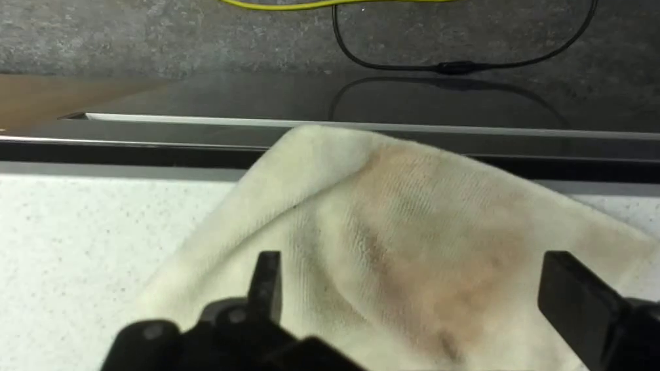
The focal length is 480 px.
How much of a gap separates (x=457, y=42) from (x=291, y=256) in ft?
2.94

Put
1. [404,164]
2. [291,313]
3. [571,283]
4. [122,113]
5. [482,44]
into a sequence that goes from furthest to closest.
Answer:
1. [482,44]
2. [122,113]
3. [291,313]
4. [404,164]
5. [571,283]

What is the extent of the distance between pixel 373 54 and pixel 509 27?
287 mm

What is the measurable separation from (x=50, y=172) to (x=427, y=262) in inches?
8.68

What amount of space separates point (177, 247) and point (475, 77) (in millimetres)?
931

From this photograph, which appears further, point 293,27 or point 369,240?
point 293,27

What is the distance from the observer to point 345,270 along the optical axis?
0.28 metres

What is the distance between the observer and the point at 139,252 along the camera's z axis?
27.5 centimetres

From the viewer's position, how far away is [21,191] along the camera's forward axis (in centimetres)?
26.3

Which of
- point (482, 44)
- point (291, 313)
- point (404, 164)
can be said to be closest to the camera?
point (404, 164)

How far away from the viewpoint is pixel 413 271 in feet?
0.92

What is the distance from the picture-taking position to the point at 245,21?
1.07m

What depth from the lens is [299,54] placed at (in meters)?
1.08

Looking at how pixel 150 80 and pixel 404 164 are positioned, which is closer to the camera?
pixel 404 164

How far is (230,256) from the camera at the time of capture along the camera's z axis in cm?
26.7

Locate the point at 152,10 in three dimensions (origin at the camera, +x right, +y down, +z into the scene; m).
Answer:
(-0.394, -0.388, 1.071)

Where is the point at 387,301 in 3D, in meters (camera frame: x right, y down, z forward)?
(0.034, 0.070, 0.286)

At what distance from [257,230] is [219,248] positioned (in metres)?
0.02

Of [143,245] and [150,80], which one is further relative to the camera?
[150,80]

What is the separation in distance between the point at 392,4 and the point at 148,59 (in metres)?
0.56

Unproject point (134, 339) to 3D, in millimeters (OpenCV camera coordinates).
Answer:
(-43, 34, 103)

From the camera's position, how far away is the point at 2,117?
48.9 cm

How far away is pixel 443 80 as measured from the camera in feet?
3.24
